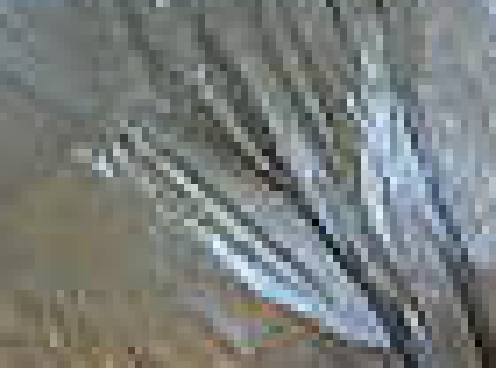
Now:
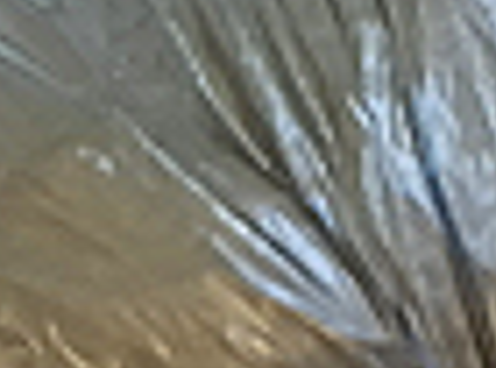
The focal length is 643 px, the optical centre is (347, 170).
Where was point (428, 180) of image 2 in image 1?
moved
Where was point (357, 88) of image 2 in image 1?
moved
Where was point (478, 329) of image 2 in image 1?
moved
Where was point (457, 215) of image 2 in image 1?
moved
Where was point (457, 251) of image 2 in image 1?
moved
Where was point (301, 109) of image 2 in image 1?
moved
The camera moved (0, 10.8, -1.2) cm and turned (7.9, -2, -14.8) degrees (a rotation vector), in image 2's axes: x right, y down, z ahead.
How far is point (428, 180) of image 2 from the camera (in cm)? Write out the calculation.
Match in image 1: it moved, so can't triangulate
Depth by eye ≈ 12.3 cm
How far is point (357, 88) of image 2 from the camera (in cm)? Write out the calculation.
Match in image 1: it moved, so can't triangulate
Depth by eye ≈ 12.7 cm
